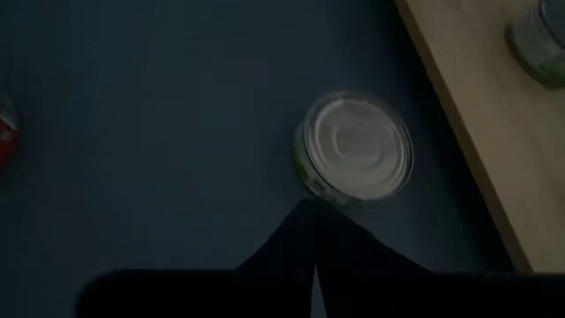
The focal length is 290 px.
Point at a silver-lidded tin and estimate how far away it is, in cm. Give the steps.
Pixel: (354, 153)
Opposite edges: (293, 160), (408, 133)
Size in pixels = √((408 - 293)² + (160 - 133)²) = 118 px
Actual size ≈ 8.9 cm
Depth = focal length × actual size / size in pixels = 290 × 8.9 / 118 = 21.9 cm
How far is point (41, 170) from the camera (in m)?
0.170
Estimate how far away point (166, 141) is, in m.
0.197
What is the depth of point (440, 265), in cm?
22.0
